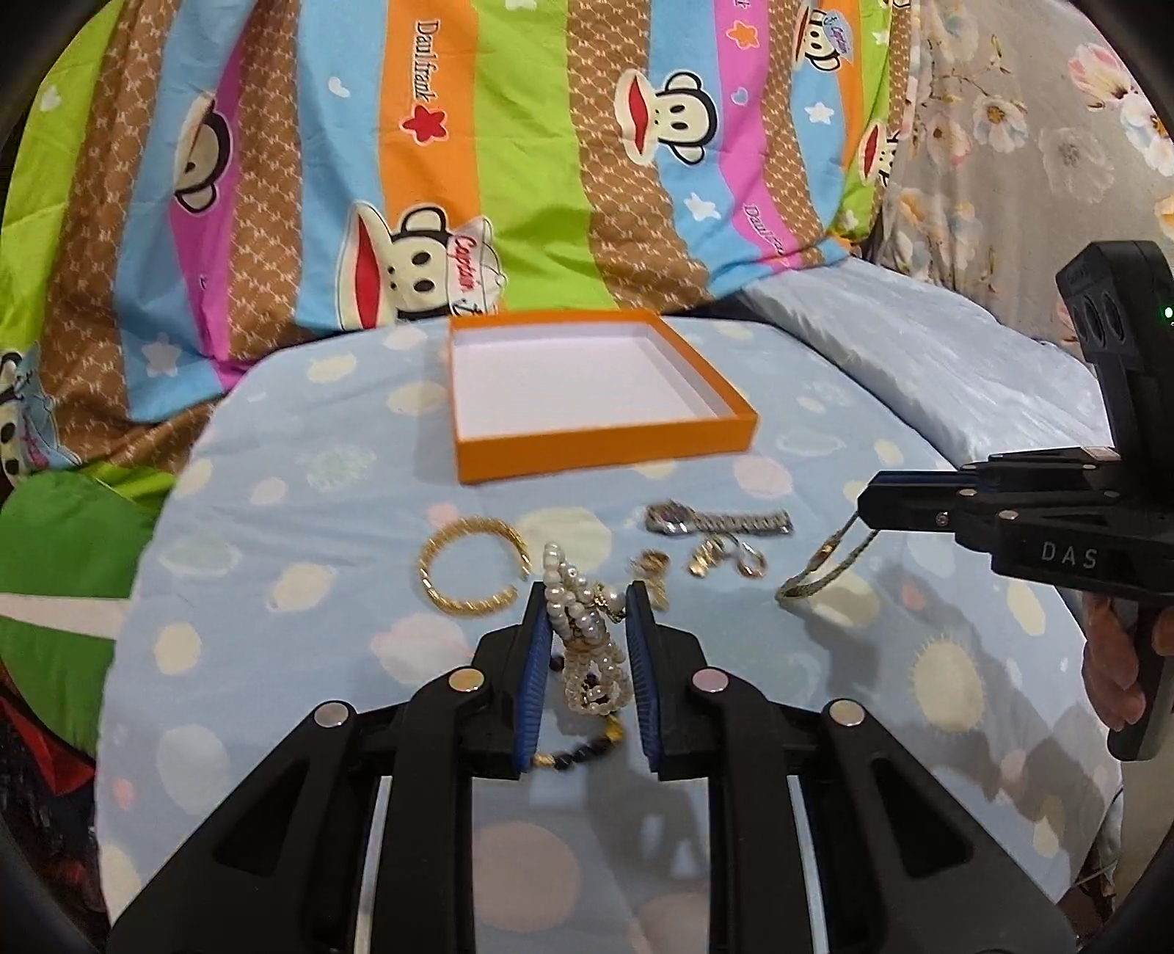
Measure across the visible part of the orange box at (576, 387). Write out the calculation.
True size: about 21.6 cm
Edges: (451, 401), (717, 372)
Size in pixels = sqrt((717 - 451)^2 + (401 - 372)^2) = 268 px
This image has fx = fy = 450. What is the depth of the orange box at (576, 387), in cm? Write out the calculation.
Depth = focal length * true size / size in pixels = 450 * 21.6 / 268 = 36.3 cm
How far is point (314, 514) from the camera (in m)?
0.24
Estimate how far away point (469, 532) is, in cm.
24.4
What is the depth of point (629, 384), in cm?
38.1
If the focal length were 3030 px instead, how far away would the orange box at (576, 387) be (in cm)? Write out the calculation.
Depth = focal length * true size / size in pixels = 3030 * 21.6 / 268 = 244.2 cm
